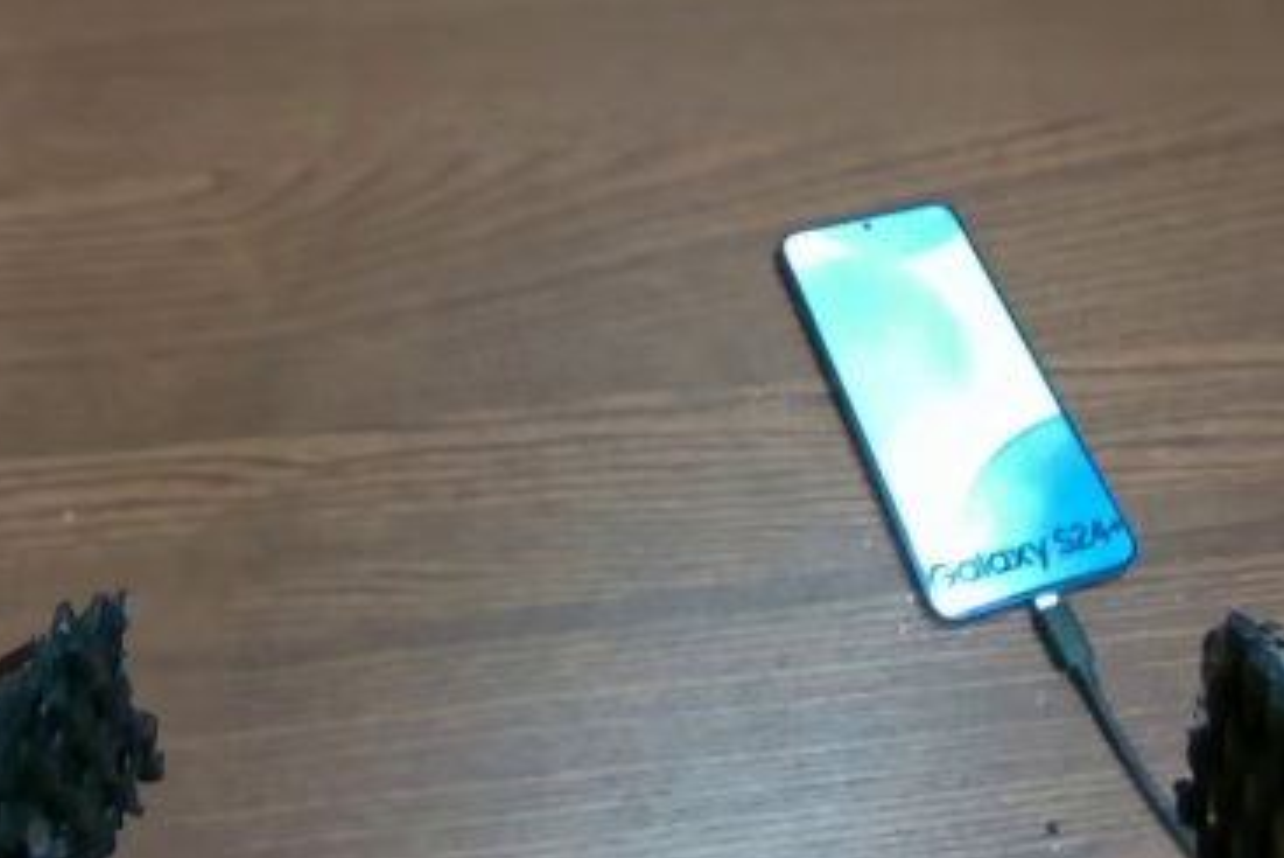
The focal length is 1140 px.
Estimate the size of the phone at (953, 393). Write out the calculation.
Actual size ≈ 15.4 cm
Opposite edges: (877, 216), (1039, 592)
Apparent size = √((1039 - 877)² + (592 - 216)²) = 409 px
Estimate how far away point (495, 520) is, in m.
0.38
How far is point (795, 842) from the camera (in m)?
0.32
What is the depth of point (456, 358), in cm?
41.0
